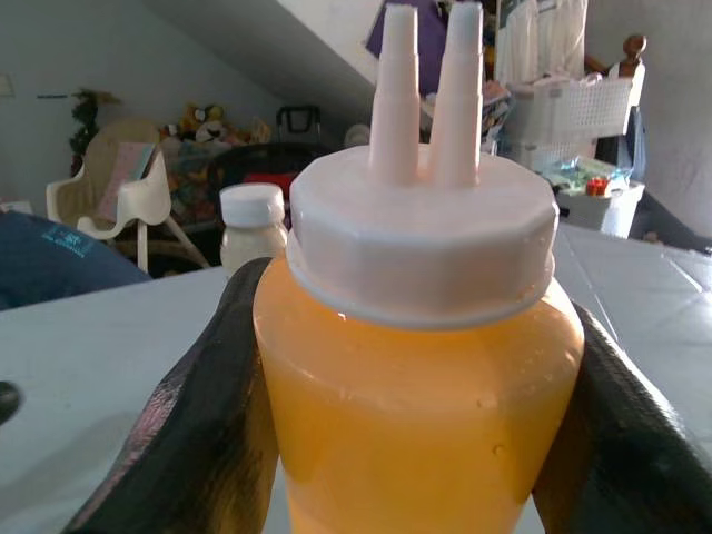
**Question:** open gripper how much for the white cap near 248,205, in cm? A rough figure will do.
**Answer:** About 4 cm.

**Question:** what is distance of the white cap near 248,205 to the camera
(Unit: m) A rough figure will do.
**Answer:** Around 0.28 m.

